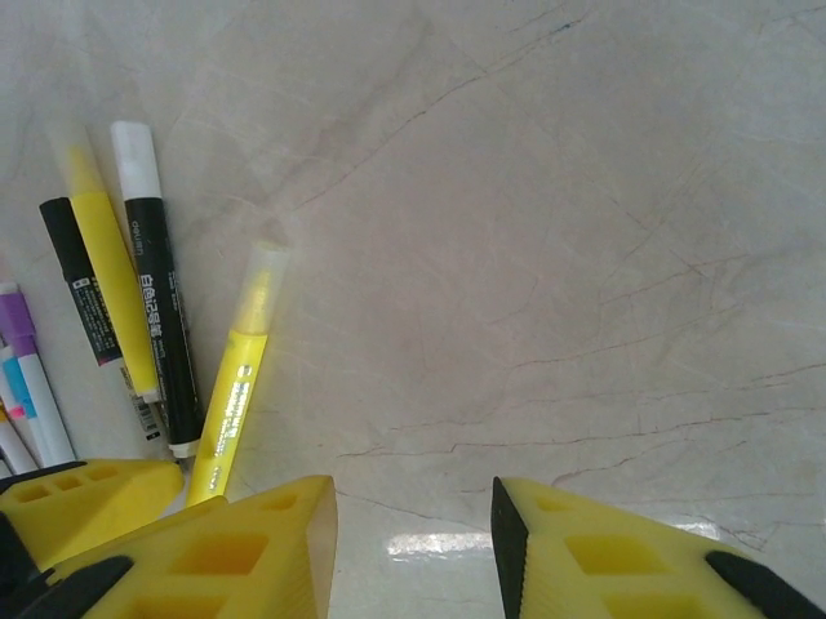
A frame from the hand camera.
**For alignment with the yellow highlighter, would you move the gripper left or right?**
left

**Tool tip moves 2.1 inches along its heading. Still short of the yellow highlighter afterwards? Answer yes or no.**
yes

